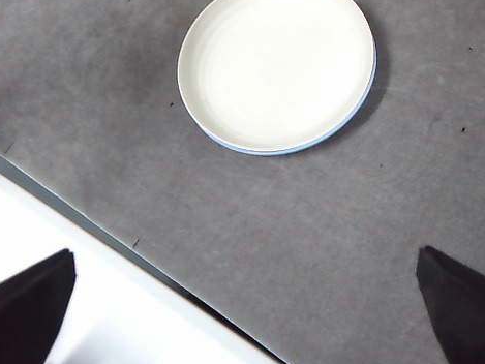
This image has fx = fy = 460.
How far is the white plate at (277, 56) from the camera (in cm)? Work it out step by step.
Real size ≈ 20.1 cm
Edges: (187, 109), (365, 20)
Apparent size = sqrt((365 - 187)^2 + (109 - 20)^2) = 199 px
Depth = focal length * real size / apparent size = 460 * 20.1 / 199 = 46.5 cm
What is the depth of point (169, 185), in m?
0.483
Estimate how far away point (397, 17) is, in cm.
48.9
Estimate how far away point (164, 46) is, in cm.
56.0
